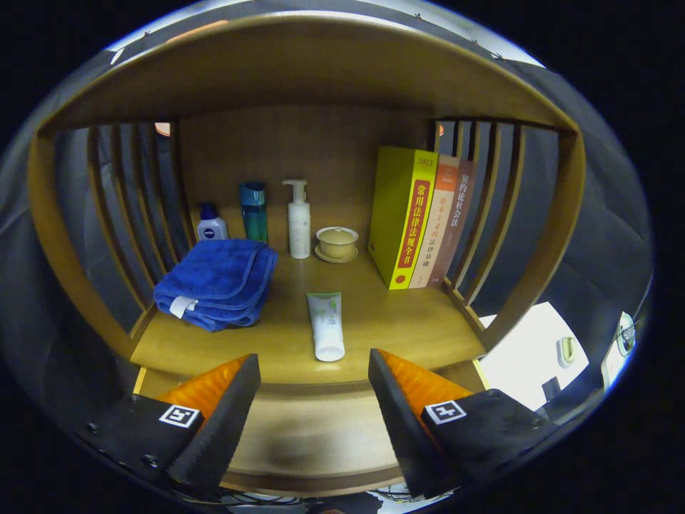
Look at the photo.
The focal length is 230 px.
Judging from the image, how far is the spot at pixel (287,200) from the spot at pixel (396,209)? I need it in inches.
That's roughly 8.9 inches.
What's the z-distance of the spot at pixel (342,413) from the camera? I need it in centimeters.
I'd say 31.1 centimeters.
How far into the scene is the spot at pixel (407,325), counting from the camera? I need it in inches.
14.2 inches.
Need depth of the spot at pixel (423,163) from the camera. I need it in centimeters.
I'd estimate 31.9 centimeters.
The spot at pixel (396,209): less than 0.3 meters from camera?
no
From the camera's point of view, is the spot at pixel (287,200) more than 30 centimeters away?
yes
